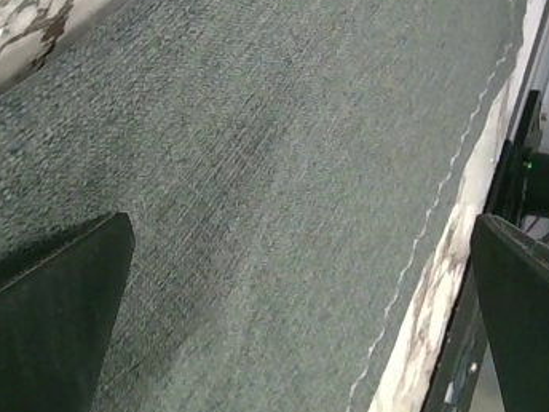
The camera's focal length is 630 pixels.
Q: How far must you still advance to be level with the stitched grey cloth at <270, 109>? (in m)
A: 0.062 metres
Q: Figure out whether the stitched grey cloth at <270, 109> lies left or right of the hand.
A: Left
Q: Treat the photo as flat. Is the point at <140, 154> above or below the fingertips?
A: Above
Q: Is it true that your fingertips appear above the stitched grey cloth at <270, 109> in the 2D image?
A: No
